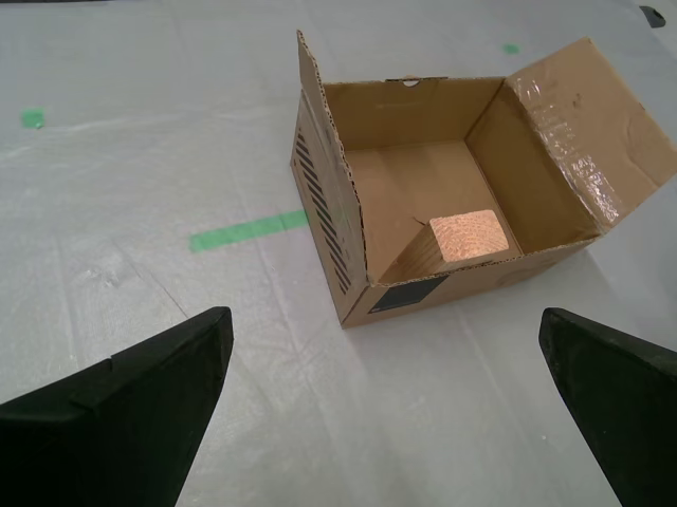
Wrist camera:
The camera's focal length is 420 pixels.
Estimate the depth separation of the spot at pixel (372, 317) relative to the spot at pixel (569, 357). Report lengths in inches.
The spot at pixel (372, 317) is farther by 9.9 inches.

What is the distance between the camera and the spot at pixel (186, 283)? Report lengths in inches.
It's 13.6 inches away.

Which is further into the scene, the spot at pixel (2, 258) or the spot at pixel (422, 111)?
The farther one is the spot at pixel (422, 111).

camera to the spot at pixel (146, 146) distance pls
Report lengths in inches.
Maybe 15.4 inches.

